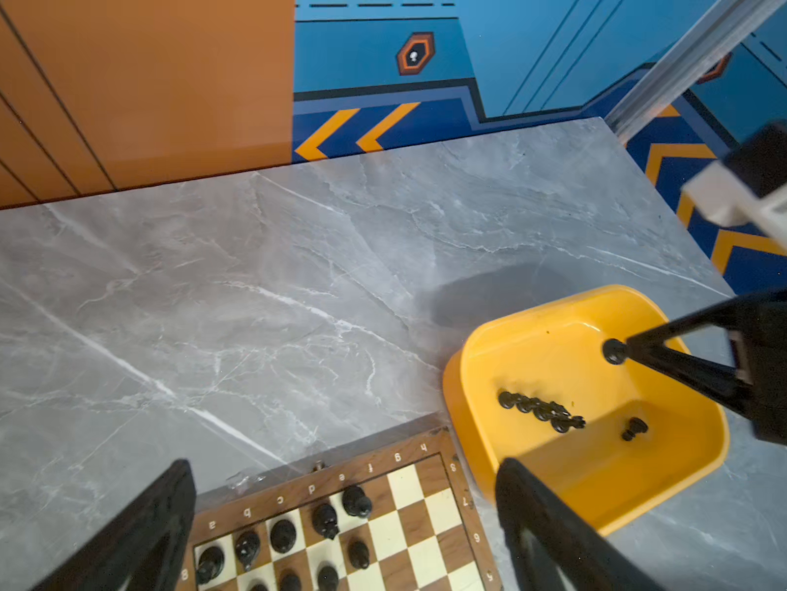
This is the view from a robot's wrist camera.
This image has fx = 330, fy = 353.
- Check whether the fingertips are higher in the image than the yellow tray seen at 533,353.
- no
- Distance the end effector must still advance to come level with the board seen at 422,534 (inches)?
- 3.7 in
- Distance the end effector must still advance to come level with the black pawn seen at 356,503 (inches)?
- 3.9 in
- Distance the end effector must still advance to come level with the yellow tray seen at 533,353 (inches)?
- 9.1 in
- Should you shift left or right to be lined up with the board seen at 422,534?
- right
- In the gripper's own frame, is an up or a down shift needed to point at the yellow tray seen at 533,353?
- down
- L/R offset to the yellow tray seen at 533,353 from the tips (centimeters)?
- right: 21.0 cm
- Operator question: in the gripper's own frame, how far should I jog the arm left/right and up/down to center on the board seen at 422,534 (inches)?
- right: 2.5 in, then down: 7.8 in
